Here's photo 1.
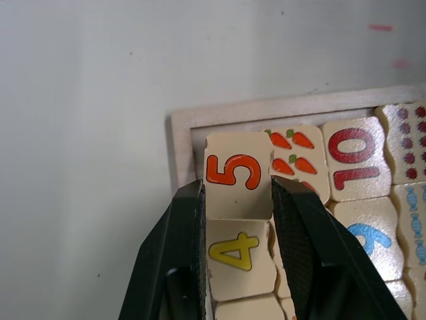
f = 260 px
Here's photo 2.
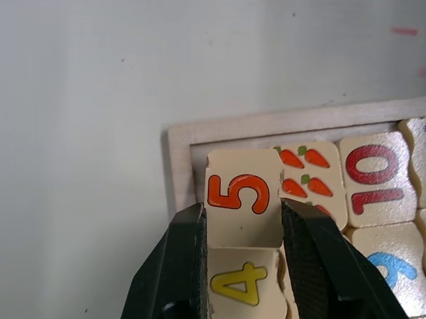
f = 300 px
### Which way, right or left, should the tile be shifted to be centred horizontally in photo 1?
Left.

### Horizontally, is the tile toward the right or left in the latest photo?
Right.

